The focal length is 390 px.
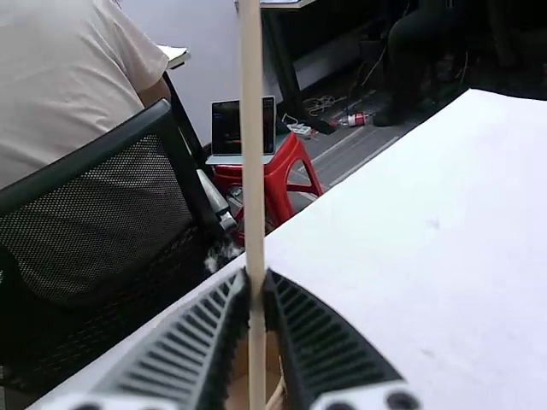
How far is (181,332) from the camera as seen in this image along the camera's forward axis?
10.0 cm

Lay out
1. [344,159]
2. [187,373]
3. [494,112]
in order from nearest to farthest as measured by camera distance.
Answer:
1. [187,373]
2. [494,112]
3. [344,159]

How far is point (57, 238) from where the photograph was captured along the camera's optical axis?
1.777 ft

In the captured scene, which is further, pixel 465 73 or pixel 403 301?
pixel 465 73

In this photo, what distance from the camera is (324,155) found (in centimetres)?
180.5

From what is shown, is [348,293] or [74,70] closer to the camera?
[348,293]

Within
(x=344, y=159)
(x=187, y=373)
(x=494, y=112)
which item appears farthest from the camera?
(x=344, y=159)

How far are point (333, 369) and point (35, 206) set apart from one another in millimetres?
510

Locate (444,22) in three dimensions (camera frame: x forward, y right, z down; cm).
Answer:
(155.1, 70.9, -71.4)

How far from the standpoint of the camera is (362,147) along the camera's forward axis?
1768 mm

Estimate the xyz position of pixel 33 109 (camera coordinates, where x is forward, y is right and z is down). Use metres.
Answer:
(0.513, -0.306, -0.121)

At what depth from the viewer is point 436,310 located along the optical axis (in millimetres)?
348

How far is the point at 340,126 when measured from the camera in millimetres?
1930

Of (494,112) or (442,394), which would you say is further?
(494,112)

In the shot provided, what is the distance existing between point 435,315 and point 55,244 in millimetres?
489

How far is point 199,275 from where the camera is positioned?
0.706 m

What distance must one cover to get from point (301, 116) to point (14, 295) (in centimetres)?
175.2

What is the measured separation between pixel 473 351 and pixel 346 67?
2254 mm

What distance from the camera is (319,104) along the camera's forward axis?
2153 millimetres

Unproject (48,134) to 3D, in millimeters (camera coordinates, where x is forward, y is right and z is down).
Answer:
(527, -294, -91)

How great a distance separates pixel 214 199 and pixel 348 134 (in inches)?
51.91

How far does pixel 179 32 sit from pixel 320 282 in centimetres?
170.1

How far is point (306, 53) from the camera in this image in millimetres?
2156
